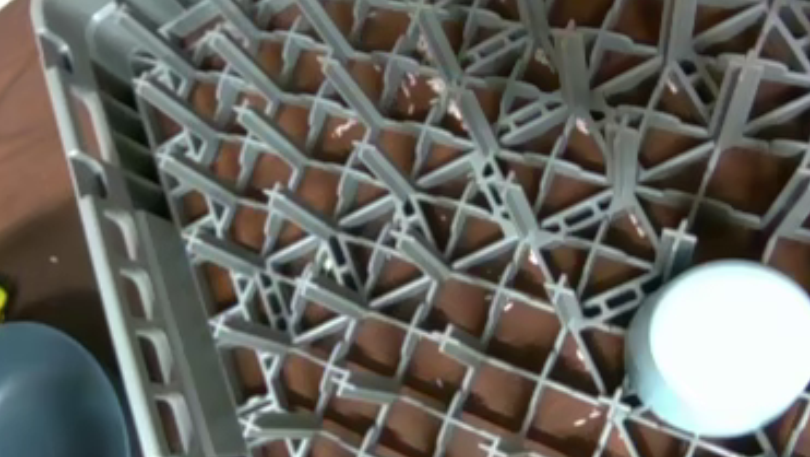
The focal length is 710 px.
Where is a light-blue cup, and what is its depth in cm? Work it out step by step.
Pixel: (728, 344)
Endpoints: (661, 286), (785, 410)
Apparent size = √((785 - 661)² + (410 - 286)²) = 175 px
Physical size ≈ 6.1 cm
Depth = focal length × physical size / apparent size = 710 × 6.1 / 175 = 24.7 cm
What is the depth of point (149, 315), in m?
0.407
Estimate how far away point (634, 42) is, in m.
0.380
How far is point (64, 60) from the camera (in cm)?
45.6
